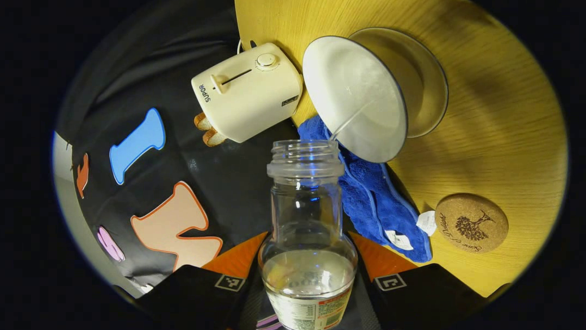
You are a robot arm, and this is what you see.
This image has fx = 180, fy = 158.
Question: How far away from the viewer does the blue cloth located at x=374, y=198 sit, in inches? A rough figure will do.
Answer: ~10 in.

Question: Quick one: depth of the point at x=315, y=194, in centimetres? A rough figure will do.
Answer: ~9 cm.

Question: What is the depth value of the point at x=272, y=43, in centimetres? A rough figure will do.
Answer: ~23 cm.

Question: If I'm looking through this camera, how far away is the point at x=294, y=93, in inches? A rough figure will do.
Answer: ~10 in.

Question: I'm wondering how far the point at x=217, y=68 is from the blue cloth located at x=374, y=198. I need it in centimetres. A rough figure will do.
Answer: ~34 cm.

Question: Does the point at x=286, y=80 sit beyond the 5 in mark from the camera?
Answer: Yep.

